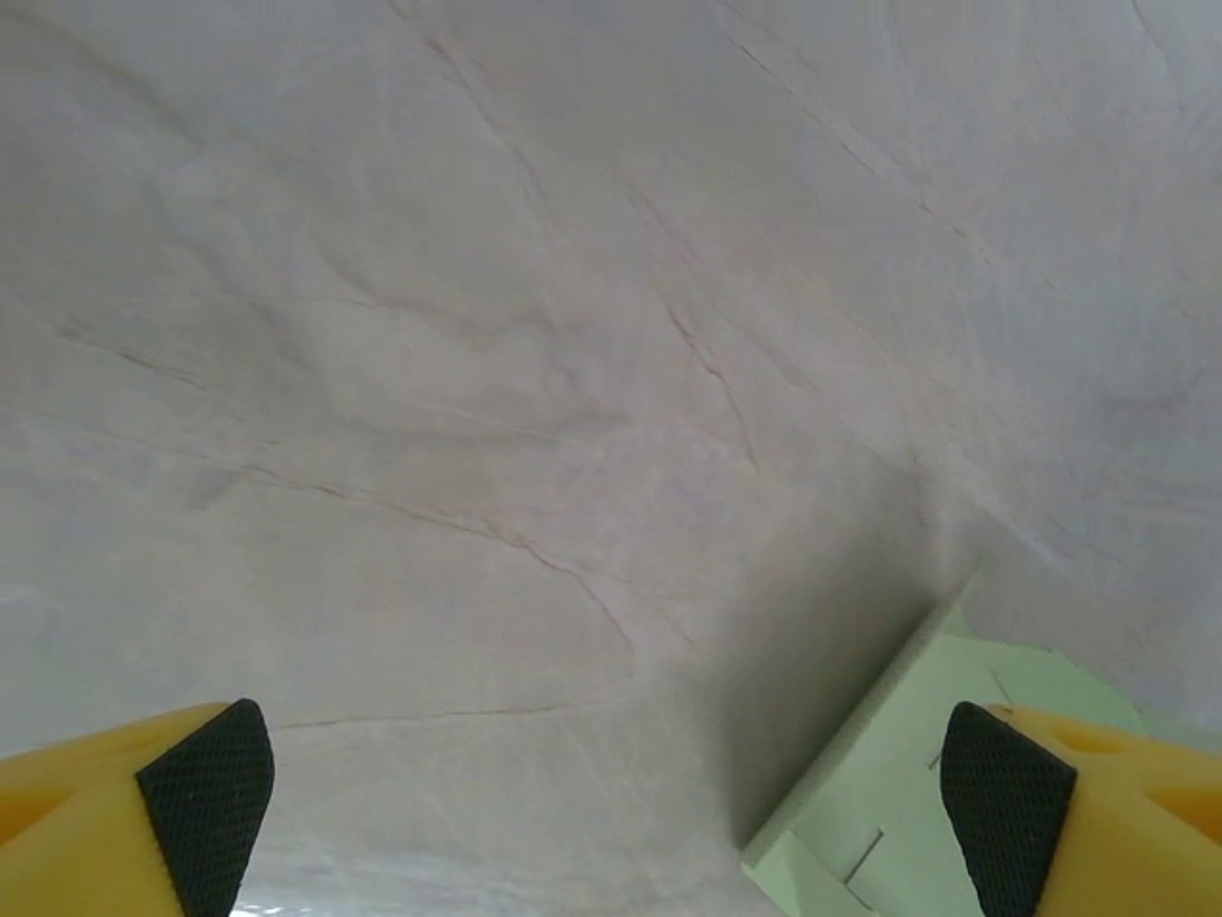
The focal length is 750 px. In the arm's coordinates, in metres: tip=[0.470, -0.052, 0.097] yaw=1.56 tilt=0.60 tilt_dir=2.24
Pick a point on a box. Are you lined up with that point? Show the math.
Box: at (898, 765)
Going straight down, the gripper lands at: (438, 599)
Error right in the picture ≈ 0.140 m
Error up in the picture ≈ -0.070 m
Picture right, in the arm's axes = (cos(yaw), sin(yaw)) = (cos(1.56), sin(1.56)) = (0.011, 1.000)
Picture up, in the arm's axes = (-sin(yaw), cos(yaw)) = (-1.000, 0.011)
Move = error right × picture right + error up × picture up = 0.140 × (0.011, 1.000) + (-0.070) × (-1.000, 0.011) = (0.072, 0.139) m
Goal = tip + move = (0.470, -0.052) + (0.072, 0.139) = (0.542, 0.087) m
Length of the move = √(0.072² + 0.139²) = 0.157 m
Lined up (within 0.02 m)? 0.157 ≥ 0.02, so no
